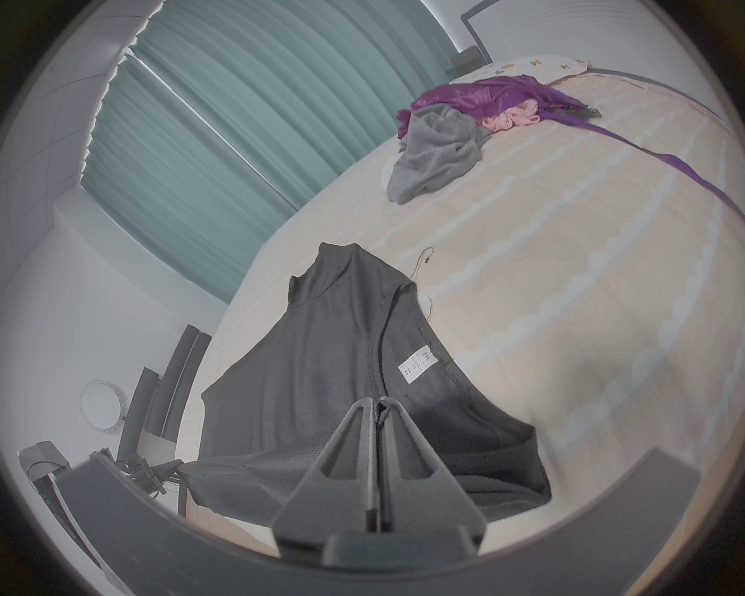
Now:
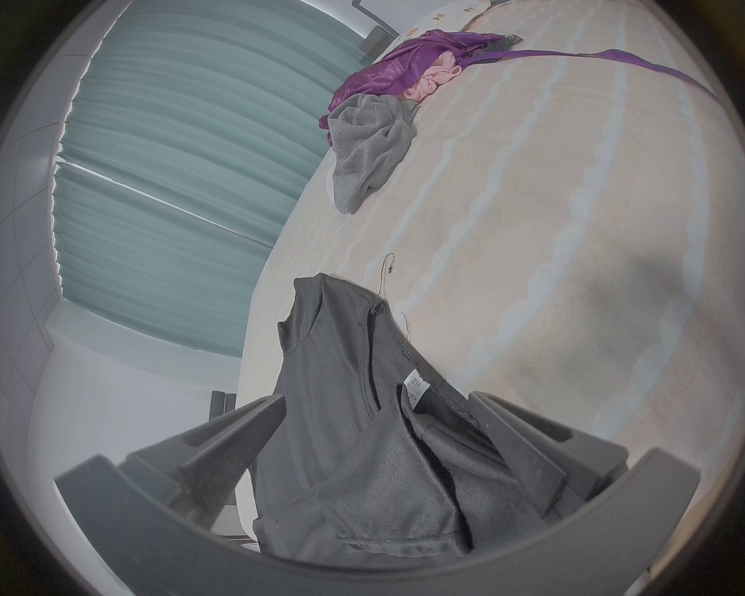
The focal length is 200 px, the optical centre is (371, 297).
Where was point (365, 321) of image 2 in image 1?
[391, 294]
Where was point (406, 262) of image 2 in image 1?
[443, 258]
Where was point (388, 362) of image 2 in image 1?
[401, 334]
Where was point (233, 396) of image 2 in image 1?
[207, 337]
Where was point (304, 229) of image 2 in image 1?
[342, 203]
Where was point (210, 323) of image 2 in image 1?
[209, 260]
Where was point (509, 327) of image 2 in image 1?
[518, 331]
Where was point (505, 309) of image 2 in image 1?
[518, 317]
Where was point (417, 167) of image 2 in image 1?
[475, 187]
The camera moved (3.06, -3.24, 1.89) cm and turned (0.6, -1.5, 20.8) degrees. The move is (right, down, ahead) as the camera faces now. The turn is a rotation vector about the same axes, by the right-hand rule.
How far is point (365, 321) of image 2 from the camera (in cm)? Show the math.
Match in image 1: (391, 294)
Lens distortion: small
With the camera's turn undone = (391, 294) rotated by (-0.6, 1.5, -20.8) degrees = (394, 288)
Shift in y = 288 - 321 = -33 px
Pixels from centre = 288 - 297 = -9 px
Depth = (focal length * move down - pixels from centre * move ahead) / shift = (200 * (-3.24) - (-9) * 1.89) / (-33) = (-648 - (-17.01)) / (-33) = -630.99 / (-33) = 19.1 cm
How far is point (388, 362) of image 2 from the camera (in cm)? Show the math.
Match in image 1: (401, 334)
Lens distortion: small
With the camera's turn undone = (401, 334) rotated by (-0.6, 1.5, -20.8) degrees = (418, 322)
Shift in y = 322 - 362 = -40 px
Pixels from centre = 322 - 297 = 25 px
Depth = (focal length * move down - pixels from centre * move ahead) / shift = (200 * (-3.24) - 25 * 1.89) / (-40) = (-648 - 47.25) / (-40) = -695.25 / (-40) = 17.4 cm
